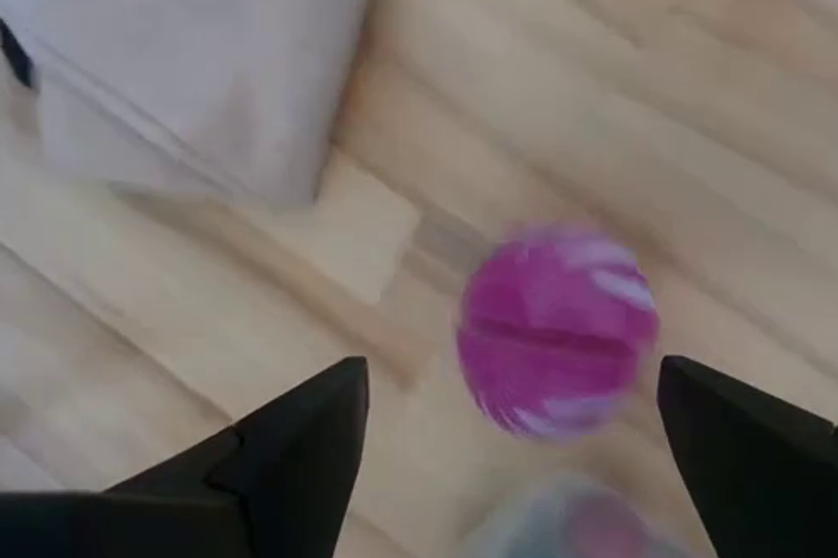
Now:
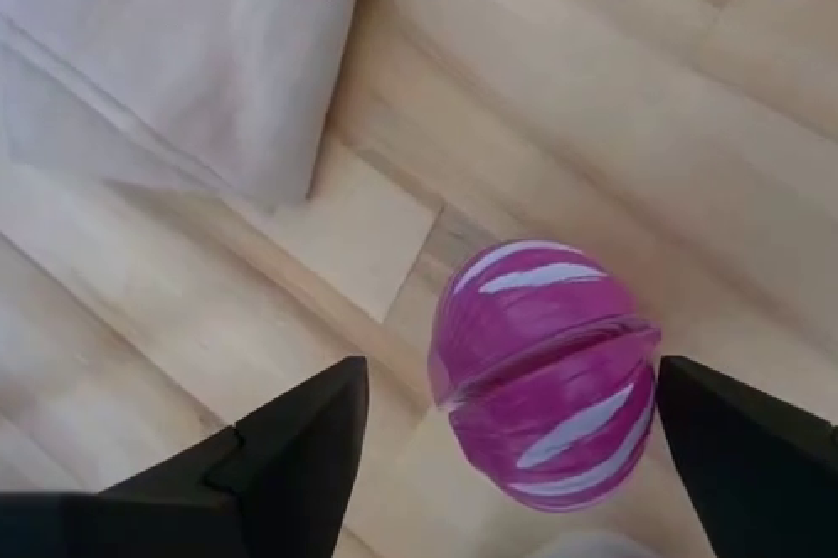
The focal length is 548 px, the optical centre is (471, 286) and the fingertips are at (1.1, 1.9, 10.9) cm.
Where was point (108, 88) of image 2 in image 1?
[144, 106]
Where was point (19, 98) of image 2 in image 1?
[60, 117]
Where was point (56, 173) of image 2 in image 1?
[65, 188]
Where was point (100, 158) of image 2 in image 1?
[128, 167]
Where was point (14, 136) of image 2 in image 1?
[51, 153]
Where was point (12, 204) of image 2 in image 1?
[17, 217]
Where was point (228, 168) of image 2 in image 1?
[247, 174]
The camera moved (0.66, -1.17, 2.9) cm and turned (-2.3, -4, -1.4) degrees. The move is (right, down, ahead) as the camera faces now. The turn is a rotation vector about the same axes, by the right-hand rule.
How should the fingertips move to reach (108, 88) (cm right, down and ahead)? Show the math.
In image 1: (144, 106)
Lens distortion: small
Corrected for the turn = (144, 106) rotated by (2.3, 4, 1.4) degrees = (194, 81)
Shift in x = 194 − 108 = 86 px
Pixels from centre = 194 − 471 = -277 px
Depth = (focal length × move right − pixels from centre × move ahead) ÷ shift = (548 × 0.66 − (-277) × 2.9) ÷ 86 = (361.68 − (-803.3)) ÷ 86 = 1164.98 ÷ 86 = 13.5 cm
Right of the camera ≈ -9.1 cm
Down from the camera ≈ -5.0 cm
From the fingertips = (right, down, depth) − fingertips = (-9.1, -5.0, 13.5) − (1.1, 1.9, 10.9) = (-10.2, -6.9, 2.6) cm
Is that point where the fingertips would close? no
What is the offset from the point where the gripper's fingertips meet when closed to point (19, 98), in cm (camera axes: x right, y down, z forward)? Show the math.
In image 1: (60, 117)
Lens distortion: small
Corrected for the turn = (60, 117) rotated by (2.3, 4, 1.4) degrees = (116, 92)
Shift in x = 116 − 19 = 97 px
Pixels from centre = 116 − 471 = -355 px
Depth = (focal length × move right − pixels from centre × move ahead) ÷ shift = (548 × 0.66 − (-355) × 2.9) ÷ 97 = (361.68 − (-1029.5)) ÷ 97 = 1391.18 ÷ 97 = 14.3 cm
Right of the camera ≈ -12.0 cm
Down from the camera ≈ -5.0 cm
From the fingertips = (right, down, depth) − fingertips = (-12.0, -5.0, 14.3) − (1.1, 1.9, 10.9) = (-13.1, -6.9, 3.4) cm
Is that point where the fingertips would close? no
